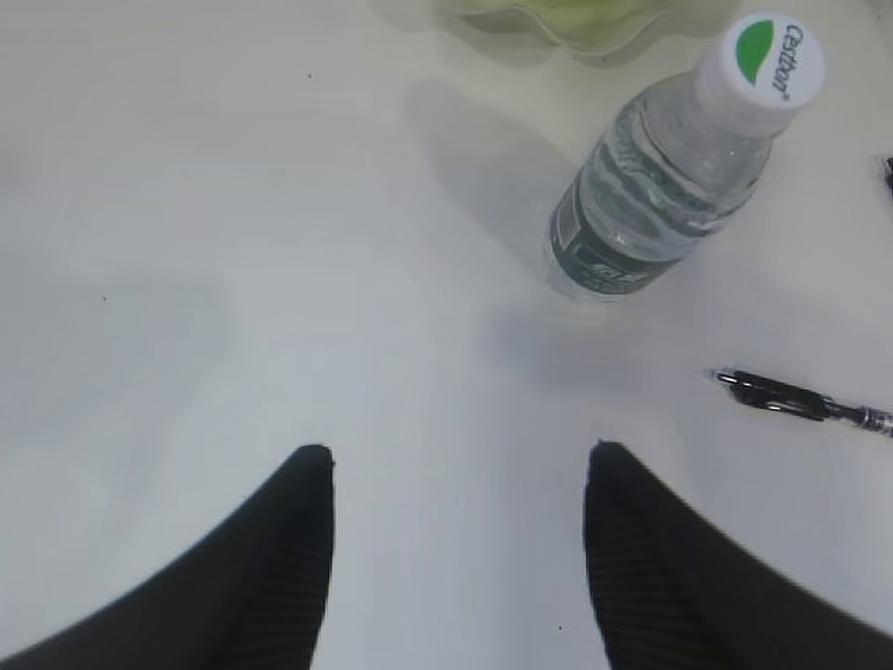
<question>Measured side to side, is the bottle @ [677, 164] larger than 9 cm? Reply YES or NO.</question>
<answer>NO</answer>
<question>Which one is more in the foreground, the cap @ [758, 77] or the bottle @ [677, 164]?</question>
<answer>The cap is closer.</answer>
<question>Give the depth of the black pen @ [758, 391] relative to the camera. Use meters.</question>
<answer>Roughly 0.347 m from the viewpoint.</answer>
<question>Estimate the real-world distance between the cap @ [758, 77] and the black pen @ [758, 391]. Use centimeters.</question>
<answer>My estimate is 20.1 cm.</answer>
